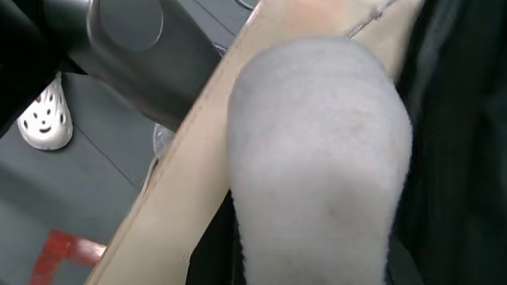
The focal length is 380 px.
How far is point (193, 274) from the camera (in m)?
0.065
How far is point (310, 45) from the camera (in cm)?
7.2
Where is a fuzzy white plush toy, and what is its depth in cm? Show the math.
Location: (317, 198)
Opposite edges: (234, 204), (398, 204)
Span in the image = 398 - 234 = 164 px
Actual span ≈ 2.6 cm
Depth = focal length × actual span / span in the image = 380 × 2.6 / 164 = 6.0 cm
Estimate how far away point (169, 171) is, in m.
0.172
